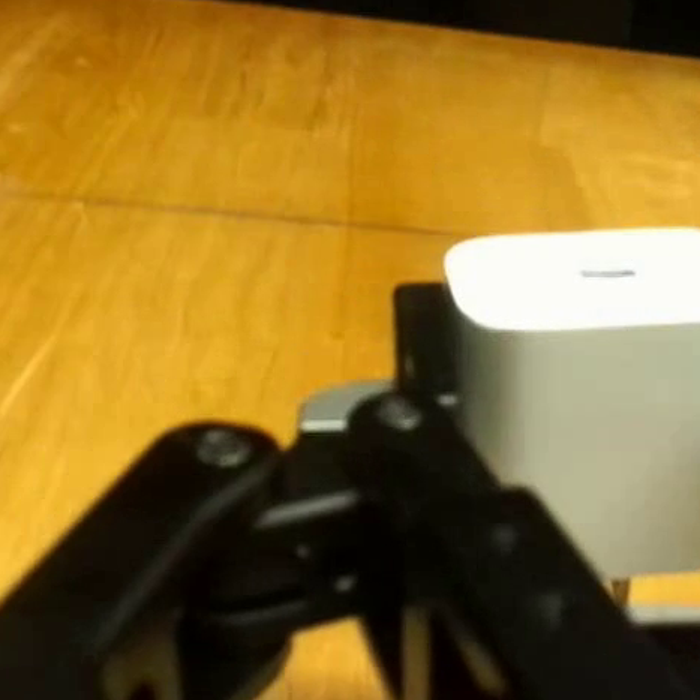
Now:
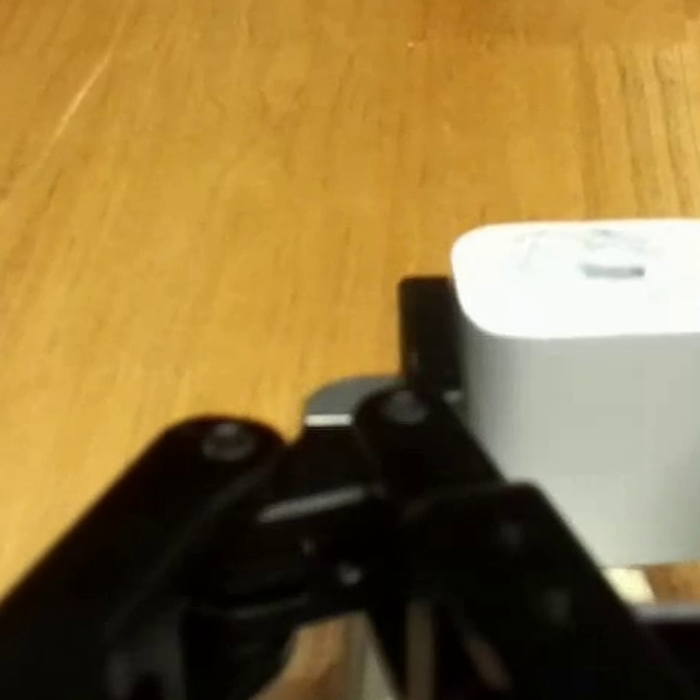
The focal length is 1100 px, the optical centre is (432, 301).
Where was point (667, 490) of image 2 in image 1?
moved
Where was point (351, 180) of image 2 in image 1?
hidden
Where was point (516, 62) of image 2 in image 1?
hidden
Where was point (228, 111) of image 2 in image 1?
[162, 396]
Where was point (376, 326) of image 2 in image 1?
hidden
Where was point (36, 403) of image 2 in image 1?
out of view
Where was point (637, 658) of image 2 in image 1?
on the gripper
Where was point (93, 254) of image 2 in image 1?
[32, 527]
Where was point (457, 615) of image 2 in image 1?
on the gripper
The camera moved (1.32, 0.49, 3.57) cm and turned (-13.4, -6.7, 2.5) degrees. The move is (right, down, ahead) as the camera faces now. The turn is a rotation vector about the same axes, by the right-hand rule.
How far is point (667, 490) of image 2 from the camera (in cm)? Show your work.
Same point in image 1: it moved, so can't triangulate
Depth ≈ 15.4 cm
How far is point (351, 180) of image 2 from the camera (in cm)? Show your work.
Same point in image 1: hidden, so can't triangulate
Depth ≈ 27.9 cm
